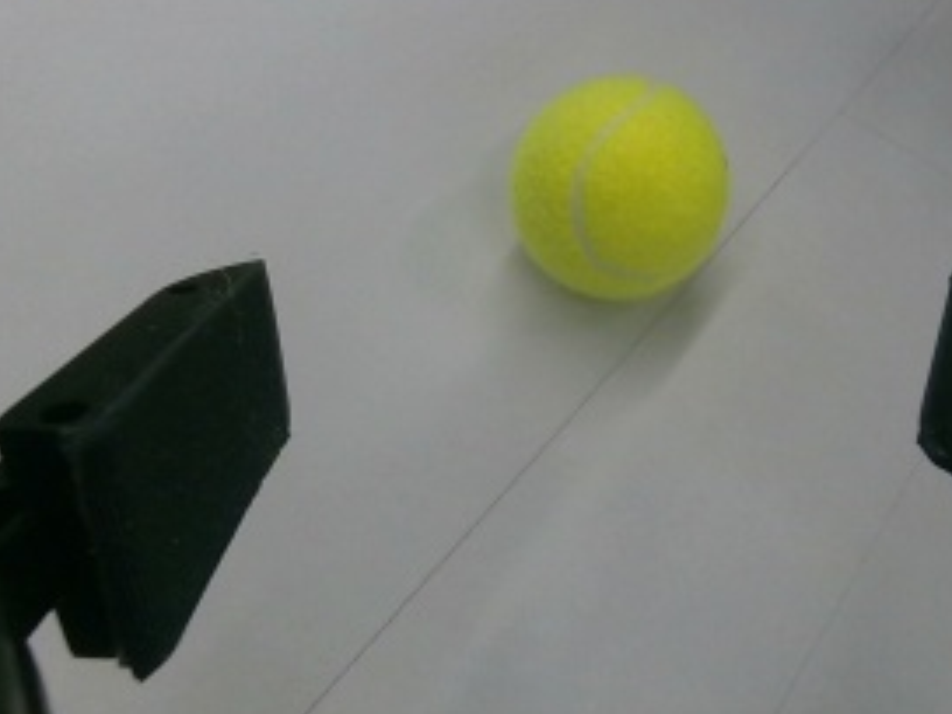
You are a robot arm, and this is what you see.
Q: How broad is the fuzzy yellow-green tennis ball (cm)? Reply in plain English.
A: The span of the fuzzy yellow-green tennis ball from edge to edge is 6.2 cm.
